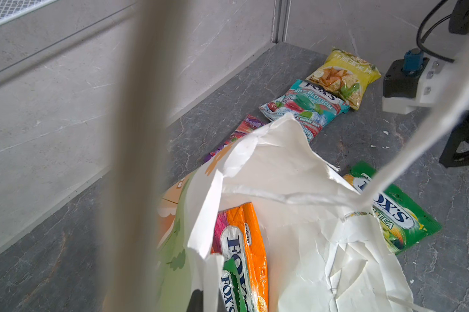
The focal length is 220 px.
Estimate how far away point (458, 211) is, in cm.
33.5
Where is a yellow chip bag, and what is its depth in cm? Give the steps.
Location: (346, 73)
Edge pixels: (333, 93), (356, 56)
Apparent span = sqrt((356 - 333)^2 + (93 - 56)^2) = 44 px
Actual span ≈ 10.3 cm
Depth = focal length * actual span / apparent span = 220 * 10.3 / 44 = 51.5 cm
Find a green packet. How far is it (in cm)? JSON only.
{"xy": [406, 222], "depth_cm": 31.7}
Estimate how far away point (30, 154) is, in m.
0.39
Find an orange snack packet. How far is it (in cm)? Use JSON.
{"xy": [237, 237], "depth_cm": 22.0}
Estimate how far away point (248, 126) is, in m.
0.46
